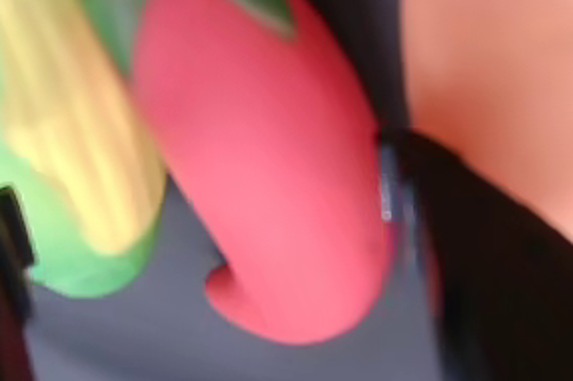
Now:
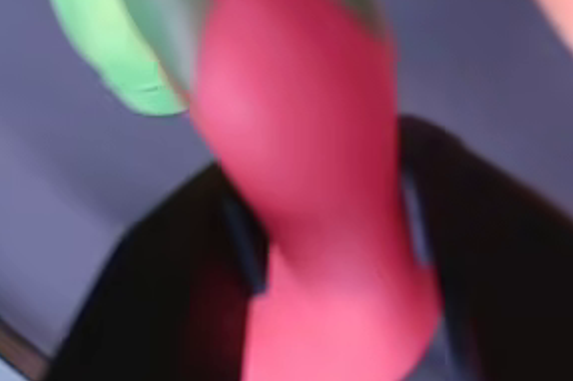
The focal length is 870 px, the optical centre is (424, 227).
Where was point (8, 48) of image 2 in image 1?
out of view
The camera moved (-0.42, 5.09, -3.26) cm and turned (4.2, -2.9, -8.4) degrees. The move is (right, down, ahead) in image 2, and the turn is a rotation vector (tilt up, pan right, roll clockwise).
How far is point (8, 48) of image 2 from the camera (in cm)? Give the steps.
Match in image 1: out of view, so can't triangulate
Depth by eye ≈ 28.8 cm
